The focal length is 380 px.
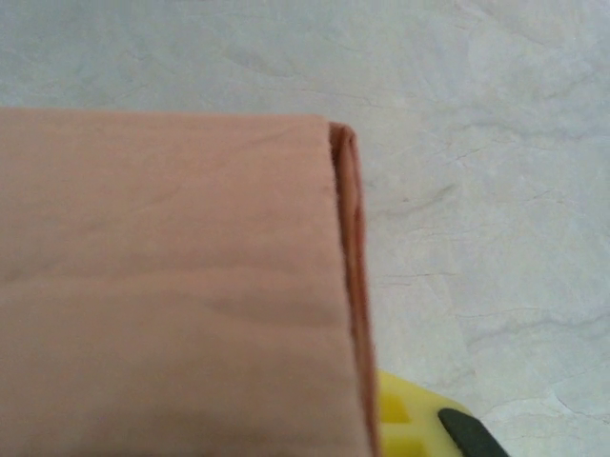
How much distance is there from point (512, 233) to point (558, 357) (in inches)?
4.71

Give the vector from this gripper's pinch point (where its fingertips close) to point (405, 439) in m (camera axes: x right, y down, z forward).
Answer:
(0.015, -0.003, -0.036)

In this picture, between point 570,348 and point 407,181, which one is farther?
point 570,348

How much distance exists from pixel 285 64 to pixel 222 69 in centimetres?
4.4

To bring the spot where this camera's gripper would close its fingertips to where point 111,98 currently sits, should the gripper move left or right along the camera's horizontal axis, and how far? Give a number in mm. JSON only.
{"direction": "left", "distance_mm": 118}

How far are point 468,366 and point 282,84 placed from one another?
26.0 centimetres

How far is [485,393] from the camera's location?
30.4cm

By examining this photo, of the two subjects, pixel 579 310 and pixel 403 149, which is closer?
pixel 403 149

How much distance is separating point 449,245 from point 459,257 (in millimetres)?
14

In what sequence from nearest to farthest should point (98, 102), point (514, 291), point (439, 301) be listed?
point (98, 102), point (439, 301), point (514, 291)

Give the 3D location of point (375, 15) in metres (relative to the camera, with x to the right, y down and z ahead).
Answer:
(0.056, -0.160, 0.278)

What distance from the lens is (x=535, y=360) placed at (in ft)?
1.043

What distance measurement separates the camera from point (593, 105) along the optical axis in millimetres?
338

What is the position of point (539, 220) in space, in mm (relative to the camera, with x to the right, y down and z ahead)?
(206, -8, 320)

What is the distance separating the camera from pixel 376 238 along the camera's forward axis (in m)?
0.277

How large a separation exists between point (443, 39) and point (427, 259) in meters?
0.175

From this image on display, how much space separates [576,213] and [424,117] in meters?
0.172

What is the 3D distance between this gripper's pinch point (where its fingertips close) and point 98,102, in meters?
0.215

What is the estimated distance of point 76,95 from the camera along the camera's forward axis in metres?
0.224

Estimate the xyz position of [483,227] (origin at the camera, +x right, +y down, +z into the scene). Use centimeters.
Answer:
(14.9, -0.2, 30.4)

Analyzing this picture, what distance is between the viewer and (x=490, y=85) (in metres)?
0.306

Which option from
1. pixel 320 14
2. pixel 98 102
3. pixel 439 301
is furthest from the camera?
pixel 439 301

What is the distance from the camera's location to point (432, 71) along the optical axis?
0.291 meters

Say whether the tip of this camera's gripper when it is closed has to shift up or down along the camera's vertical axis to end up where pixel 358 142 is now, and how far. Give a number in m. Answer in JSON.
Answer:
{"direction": "up", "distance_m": 0.099}

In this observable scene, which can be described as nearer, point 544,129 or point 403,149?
point 403,149

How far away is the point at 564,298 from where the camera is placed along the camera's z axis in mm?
327

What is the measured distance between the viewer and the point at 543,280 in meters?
0.321
